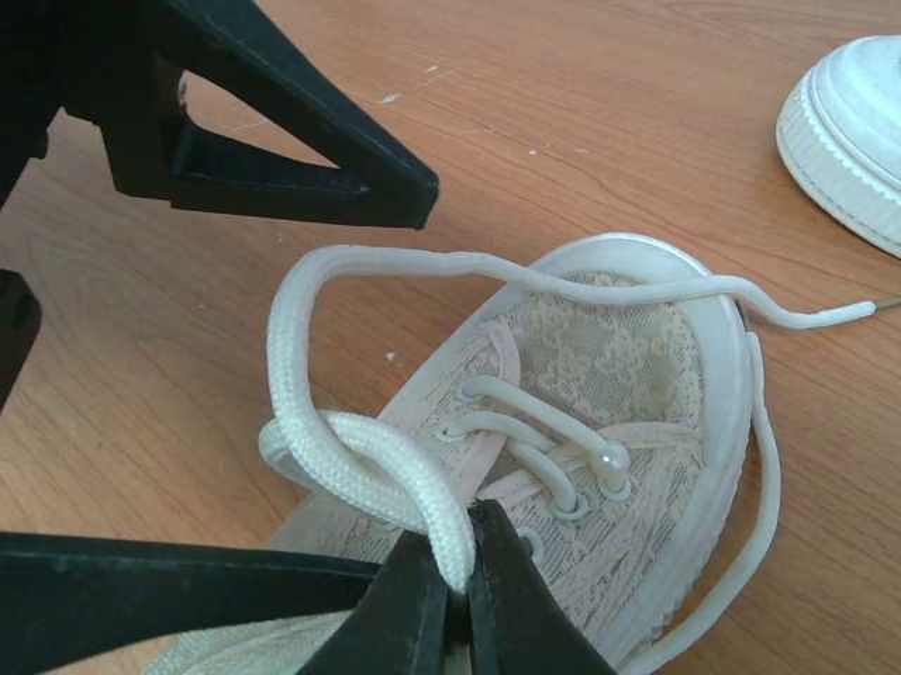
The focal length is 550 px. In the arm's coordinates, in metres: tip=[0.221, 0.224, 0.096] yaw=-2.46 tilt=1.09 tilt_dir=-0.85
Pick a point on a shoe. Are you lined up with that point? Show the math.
Shoe: pixel (839, 120)
Spot straight below the gripper: (457, 531)
Offset right in the image: about 0.150 m
Offset up in the image: about 0.175 m
Image right, in the arm's axes = (cos(yaw), sin(yaw)) = (cos(-2.46), sin(-2.46)) = (-0.777, -0.630)
Image up, in the arm's axes = (-sin(yaw), cos(yaw)) = (0.630, -0.777)
Move = offset right * image right + offset up * image up = 0.150 * (-0.777, -0.630) + 0.175 * (0.630, -0.777) = (-0.006, -0.230) m
Goal = tip + move = (0.221, 0.224) + (-0.006, -0.230) = (0.215, -0.006) m
Length of the move = sqrt((-0.006)^2 + (-0.230)^2) = 0.230 m
Lined up (within 0.02 m)? 0.230 >= 0.02, so no
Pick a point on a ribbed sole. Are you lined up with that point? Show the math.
Ribbed sole: pixel (831, 169)
Spot straight below the gripper: (457, 531)
Offset right in the image: about 0.149 m
Offset up in the image: about 0.163 m
Image right, in the arm's axes = (cos(yaw), sin(yaw)) = (cos(-2.46), sin(-2.46)) = (-0.777, -0.630)
Image up, in the arm's axes = (-sin(yaw), cos(yaw)) = (0.630, -0.777)
Move = offset right * image right + offset up * image up = 0.149 * (-0.777, -0.630) + 0.163 * (0.630, -0.777) = (-0.013, -0.221) m
Goal = tip + move = (0.221, 0.224) + (-0.013, -0.221) = (0.208, 0.003) m
Length of the move = sqrt((-0.013)^2 + (-0.221)^2) = 0.221 m
Lined up (within 0.02 m)? 0.221 >= 0.02, so no
